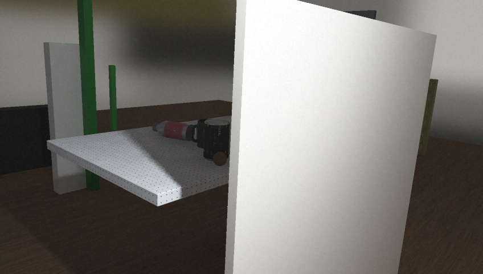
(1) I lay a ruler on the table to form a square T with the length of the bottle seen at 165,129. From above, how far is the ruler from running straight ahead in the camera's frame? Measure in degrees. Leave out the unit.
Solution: 25
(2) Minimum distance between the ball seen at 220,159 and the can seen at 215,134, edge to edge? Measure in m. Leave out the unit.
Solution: 0.018
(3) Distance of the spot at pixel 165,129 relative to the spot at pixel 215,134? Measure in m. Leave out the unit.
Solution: 0.304
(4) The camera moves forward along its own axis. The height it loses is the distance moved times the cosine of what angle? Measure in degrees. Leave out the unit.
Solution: 77
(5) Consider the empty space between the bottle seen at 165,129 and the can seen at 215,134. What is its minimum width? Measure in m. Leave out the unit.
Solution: 0.162
